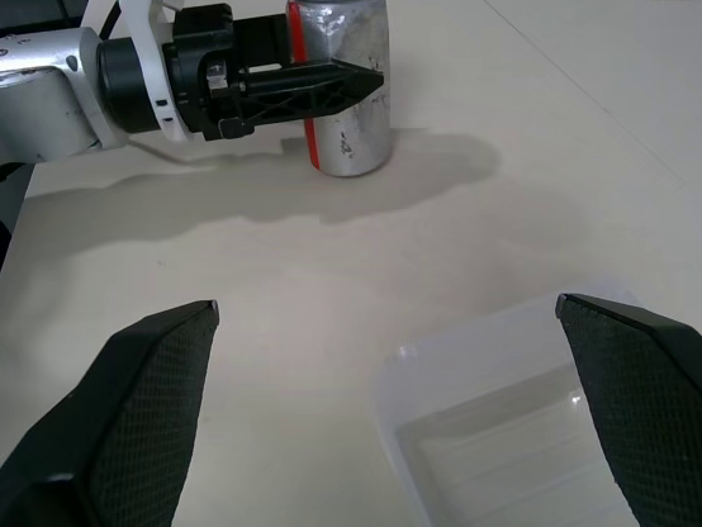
> Depth reading at the spot at 210,13 (centimetres)? Just the number.
25.7
> In this picture, how far from the camera is the spot at 29,222 (centimetres)? Just the number.
33.4
> How far do you reckon the spot at 584,522 is from the spot at 29,222 (centimetres)? Just the number.
35.7
> What's the 3D distance the spot at 164,450 to the spot at 53,246 (centimetres)? Just the number.
29.1
> Quick one: depth of the spot at 584,522 (centimetres)? Just the number.
17.9
> How far into the scene is the spot at 271,84, counting from the camera (centimetres)? Just the number.
25.1
